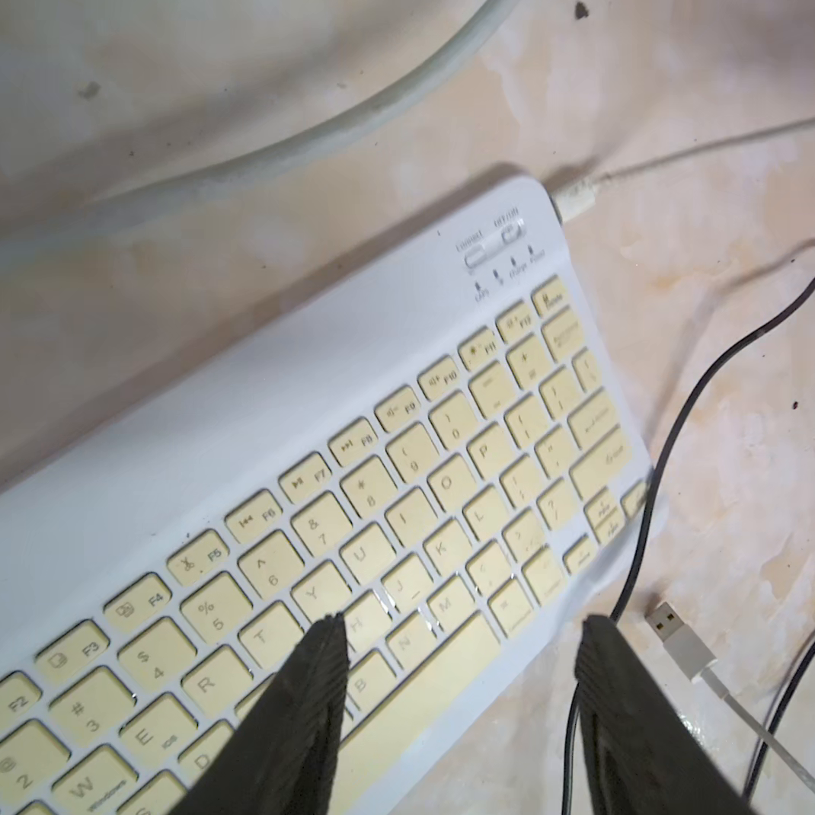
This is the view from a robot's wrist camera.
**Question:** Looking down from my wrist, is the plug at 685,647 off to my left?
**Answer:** no

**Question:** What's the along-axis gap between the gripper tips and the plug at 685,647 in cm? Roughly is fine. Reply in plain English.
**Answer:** The plug at 685,647 is 8 cm ahead.

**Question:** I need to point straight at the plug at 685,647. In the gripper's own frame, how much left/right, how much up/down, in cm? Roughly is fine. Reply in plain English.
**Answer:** It's 10 cm to the right and 12 cm down in the gripper's frame.

